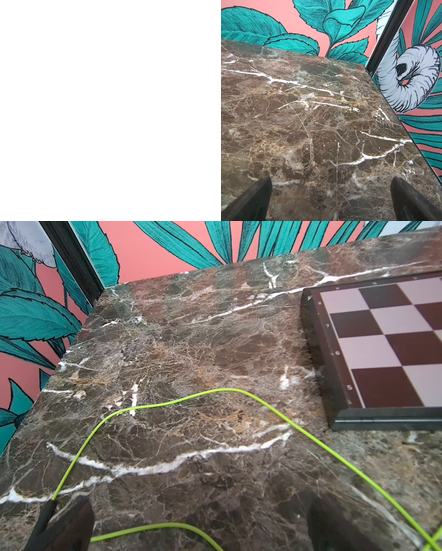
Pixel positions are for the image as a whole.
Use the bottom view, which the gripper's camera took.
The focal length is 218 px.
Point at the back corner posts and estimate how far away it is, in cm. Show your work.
Pixel: (65, 246)
Edge pixels: (58, 253), (79, 240)
Apparent span = sqrt((79 - 58)**2 + (253 - 240)**2) = 25 px
Real span ~ 4.1 cm
Depth = focal length * real span / apparent span = 218 * 4.1 / 25 = 35.8 cm
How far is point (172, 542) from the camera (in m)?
0.142
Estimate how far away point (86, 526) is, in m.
0.092
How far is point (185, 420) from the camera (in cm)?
19.6
